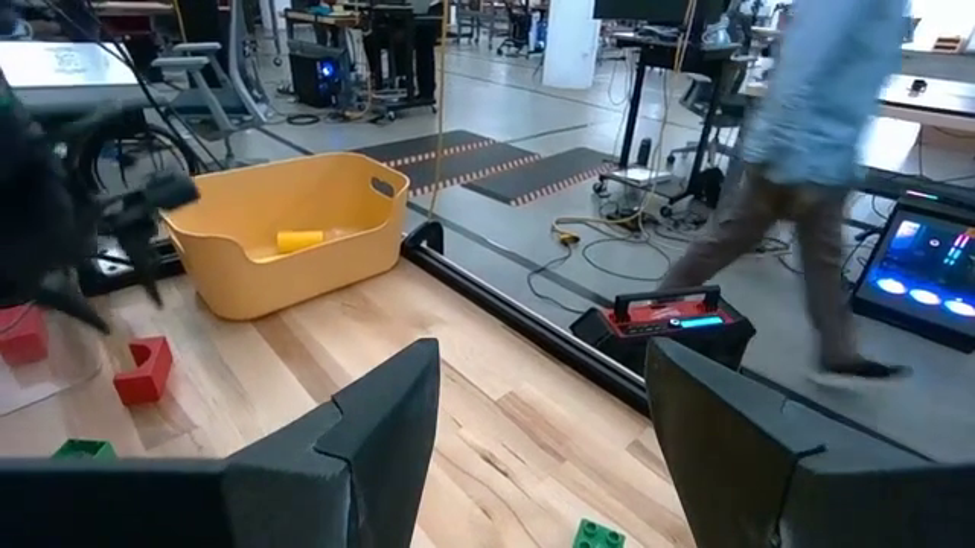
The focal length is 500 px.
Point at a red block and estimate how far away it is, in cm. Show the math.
Pixel: (140, 385)
Opposite edges: (129, 405), (160, 337)
Apparent size = √((160 - 129)² + (405 - 337)²) = 75 px
Physical size ≈ 6.7 cm
Distance from the camera = focal length · physical size / apparent size = 500 · 6.7 / 75 = 44.7 cm
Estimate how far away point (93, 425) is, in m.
0.426
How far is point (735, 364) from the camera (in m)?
1.570
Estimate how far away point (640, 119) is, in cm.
382.1
